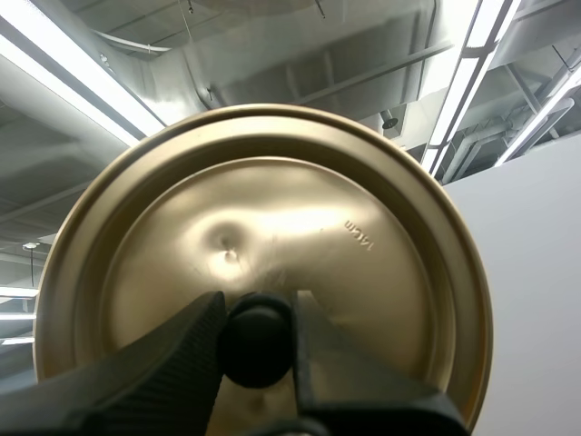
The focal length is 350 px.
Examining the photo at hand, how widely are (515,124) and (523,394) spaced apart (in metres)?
4.934

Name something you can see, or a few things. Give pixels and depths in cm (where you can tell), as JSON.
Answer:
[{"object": "round golden lid", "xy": [271, 209]}, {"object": "round black knob", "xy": [257, 346], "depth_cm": 11.5}]

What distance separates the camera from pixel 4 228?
2.852m

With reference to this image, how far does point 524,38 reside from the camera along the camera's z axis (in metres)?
2.270

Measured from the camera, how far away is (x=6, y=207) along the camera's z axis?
2.574 metres

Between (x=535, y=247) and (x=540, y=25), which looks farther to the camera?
(x=540, y=25)

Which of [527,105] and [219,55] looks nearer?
[219,55]

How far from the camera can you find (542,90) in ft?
12.659

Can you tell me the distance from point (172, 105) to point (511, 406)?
2208 mm

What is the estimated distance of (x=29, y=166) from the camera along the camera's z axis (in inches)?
88.19

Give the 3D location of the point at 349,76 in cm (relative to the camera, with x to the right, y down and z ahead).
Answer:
(32.3, -87.3, 218.9)

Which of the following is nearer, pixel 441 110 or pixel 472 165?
pixel 441 110

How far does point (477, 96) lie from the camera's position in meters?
3.859

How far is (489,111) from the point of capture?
4187 mm

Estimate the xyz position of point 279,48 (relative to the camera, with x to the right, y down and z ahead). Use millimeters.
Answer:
(-97, -913, 1905)

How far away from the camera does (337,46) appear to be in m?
1.955

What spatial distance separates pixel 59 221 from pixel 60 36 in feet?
6.762

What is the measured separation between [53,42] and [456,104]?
2.478 m
